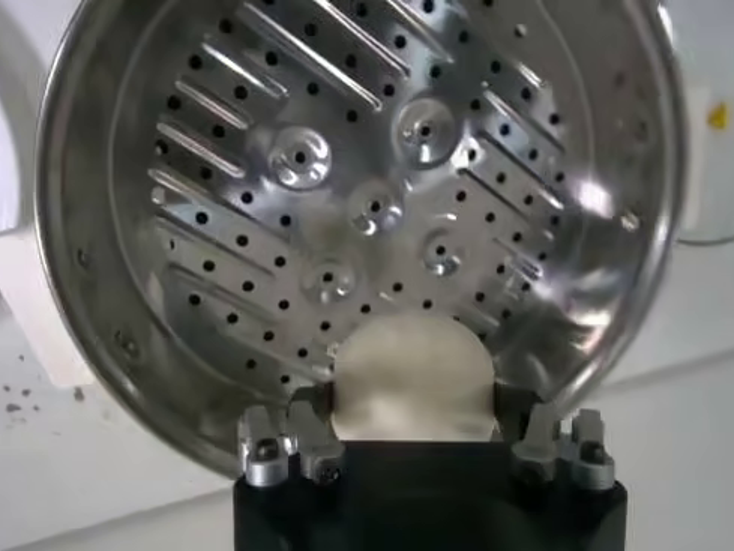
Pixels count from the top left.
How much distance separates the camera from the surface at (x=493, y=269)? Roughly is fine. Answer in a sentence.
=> It's roughly 32 cm from the lens.
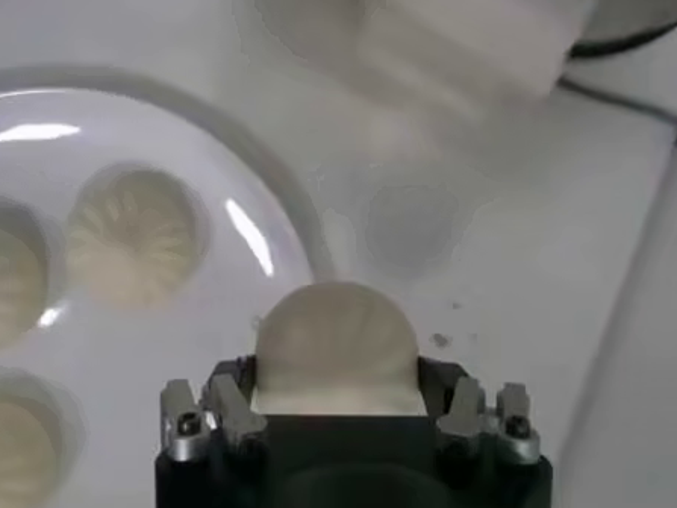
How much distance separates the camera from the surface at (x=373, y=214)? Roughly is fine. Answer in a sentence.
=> It's roughly 41 cm from the lens.
